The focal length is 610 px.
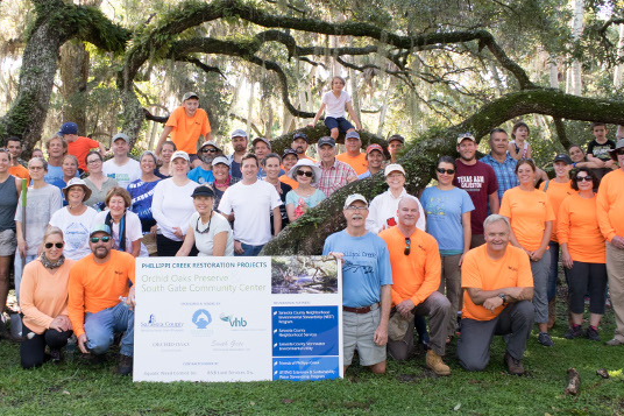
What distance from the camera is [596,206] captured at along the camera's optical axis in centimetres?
650

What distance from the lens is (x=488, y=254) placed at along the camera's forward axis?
5.55 m

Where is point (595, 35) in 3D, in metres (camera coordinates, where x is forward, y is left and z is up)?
(10.86, -4.98, 3.02)

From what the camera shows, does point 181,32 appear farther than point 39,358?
Yes

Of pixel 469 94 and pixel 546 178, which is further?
pixel 469 94

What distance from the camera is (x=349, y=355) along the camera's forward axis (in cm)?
540

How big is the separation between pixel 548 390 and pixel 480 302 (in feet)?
3.13

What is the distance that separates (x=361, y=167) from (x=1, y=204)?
4.18 meters

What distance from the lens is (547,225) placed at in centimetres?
634

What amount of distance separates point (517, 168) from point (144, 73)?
28.7 ft

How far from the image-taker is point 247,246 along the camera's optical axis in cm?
648

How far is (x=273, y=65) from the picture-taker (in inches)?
477

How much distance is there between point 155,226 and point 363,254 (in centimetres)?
271

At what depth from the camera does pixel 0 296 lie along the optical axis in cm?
689

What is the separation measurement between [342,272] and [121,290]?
2.04 meters

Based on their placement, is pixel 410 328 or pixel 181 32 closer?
pixel 410 328

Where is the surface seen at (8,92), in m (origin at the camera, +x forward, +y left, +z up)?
(16.09, 7.90, 2.99)

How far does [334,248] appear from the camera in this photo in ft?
18.0

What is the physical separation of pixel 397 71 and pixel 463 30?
182cm

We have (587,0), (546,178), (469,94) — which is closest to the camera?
(546,178)

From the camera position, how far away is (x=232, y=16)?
10.6m

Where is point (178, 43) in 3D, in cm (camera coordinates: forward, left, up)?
(1078, 232, 285)

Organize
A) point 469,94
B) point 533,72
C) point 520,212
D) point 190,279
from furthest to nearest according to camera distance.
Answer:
point 533,72, point 469,94, point 520,212, point 190,279
